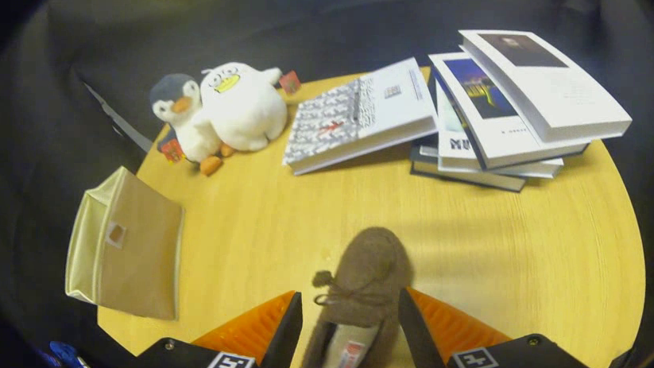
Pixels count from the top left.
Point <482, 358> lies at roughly 5.5 cm from the camera.
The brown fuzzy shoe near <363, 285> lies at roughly 25.1 cm from the camera.
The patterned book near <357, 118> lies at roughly 37.0 cm from the camera.
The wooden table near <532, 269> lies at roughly 22.2 cm from the camera.
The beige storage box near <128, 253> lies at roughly 30.5 cm from the camera.
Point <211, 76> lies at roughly 43.0 cm from the camera.
